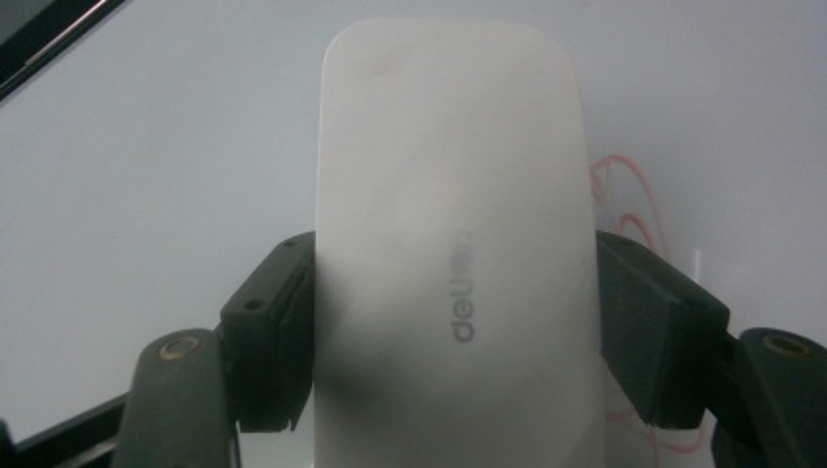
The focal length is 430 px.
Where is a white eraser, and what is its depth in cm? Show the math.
Pixel: (461, 377)
Edges: (316, 243), (593, 243)
Apparent size = 593 - 316 = 277 px
True size ~ 5.9 cm
Distance from the camera = focal length * true size / apparent size = 430 * 5.9 / 277 = 9.2 cm
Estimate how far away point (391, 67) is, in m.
0.094
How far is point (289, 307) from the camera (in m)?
0.074
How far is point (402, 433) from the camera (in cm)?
8.4
